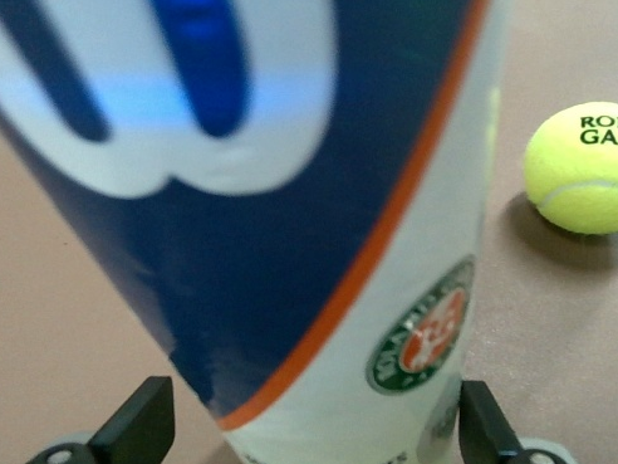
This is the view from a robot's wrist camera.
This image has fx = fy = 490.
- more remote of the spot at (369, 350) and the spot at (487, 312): the spot at (487, 312)
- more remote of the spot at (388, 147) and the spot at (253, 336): the spot at (253, 336)
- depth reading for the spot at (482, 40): 0.065 m
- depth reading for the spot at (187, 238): 0.074 m
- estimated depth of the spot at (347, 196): 0.070 m
